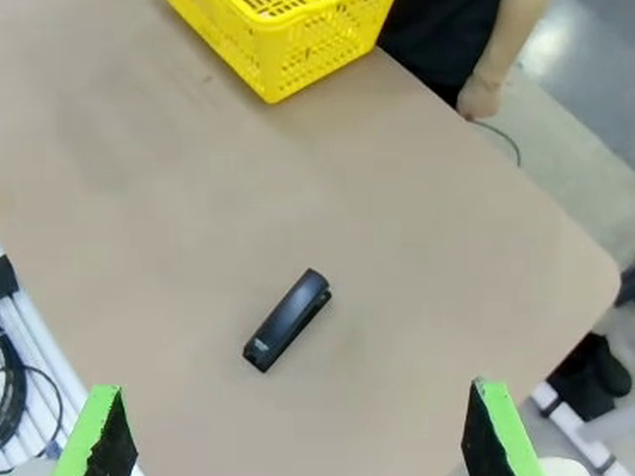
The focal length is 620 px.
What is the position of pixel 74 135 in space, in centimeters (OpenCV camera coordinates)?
(-32.8, -13.6, 78.5)

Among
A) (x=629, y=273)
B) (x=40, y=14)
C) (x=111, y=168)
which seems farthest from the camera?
(x=629, y=273)

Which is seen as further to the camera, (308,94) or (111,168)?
(308,94)

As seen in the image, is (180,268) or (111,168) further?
(111,168)

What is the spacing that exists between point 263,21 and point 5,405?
0.592m

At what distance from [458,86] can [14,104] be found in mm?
750

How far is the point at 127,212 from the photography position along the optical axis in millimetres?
735

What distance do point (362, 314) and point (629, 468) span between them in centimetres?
130.7

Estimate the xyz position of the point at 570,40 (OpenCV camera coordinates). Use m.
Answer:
(1.026, -0.782, 2.264)

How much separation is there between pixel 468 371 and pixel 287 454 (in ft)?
0.715

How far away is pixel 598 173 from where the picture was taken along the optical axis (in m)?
1.986

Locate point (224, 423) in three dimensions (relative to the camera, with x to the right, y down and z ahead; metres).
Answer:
(-0.096, 0.196, 0.627)

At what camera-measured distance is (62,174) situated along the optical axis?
75.5 centimetres

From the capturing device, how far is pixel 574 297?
716 mm

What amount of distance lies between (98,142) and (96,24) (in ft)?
0.779

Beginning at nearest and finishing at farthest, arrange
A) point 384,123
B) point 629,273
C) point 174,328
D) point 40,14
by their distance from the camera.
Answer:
point 174,328
point 384,123
point 40,14
point 629,273

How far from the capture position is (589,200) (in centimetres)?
192.8

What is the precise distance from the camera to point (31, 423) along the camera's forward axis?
0.744 metres

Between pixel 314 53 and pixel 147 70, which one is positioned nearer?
pixel 314 53

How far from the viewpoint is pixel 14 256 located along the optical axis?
2.285 feet

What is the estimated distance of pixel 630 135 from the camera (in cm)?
206.7

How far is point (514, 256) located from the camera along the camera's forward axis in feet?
2.420

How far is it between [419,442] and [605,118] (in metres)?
1.864
